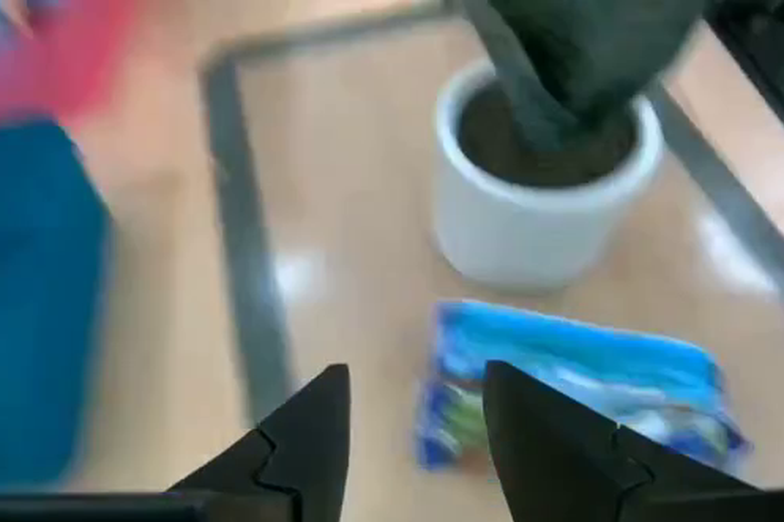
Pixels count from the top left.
For alignment with the blue wrapper at (642, 377), would you move the gripper left or right?
right
Ignoring left-right and up-down, how far ahead of the fingers along the approach axis is the blue wrapper at (642, 377) in centimeters?
9.7
